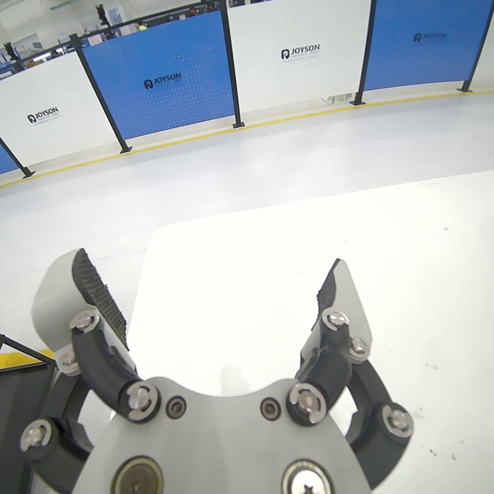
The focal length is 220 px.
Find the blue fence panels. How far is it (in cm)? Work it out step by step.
Location: (163, 84)
Edge pixels: (101, 95), (227, 60)
Apparent span = sqrt((227 - 101)**2 + (95 - 60)**2) = 131 px
Real span ~ 135.9 cm
Depth = focal length * real span / apparent span = 220 * 135.9 / 131 = 228.2 cm
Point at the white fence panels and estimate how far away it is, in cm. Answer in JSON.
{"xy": [299, 51], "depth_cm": 212.7}
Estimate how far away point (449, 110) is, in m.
2.132
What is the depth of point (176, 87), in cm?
229.6
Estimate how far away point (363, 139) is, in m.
2.011
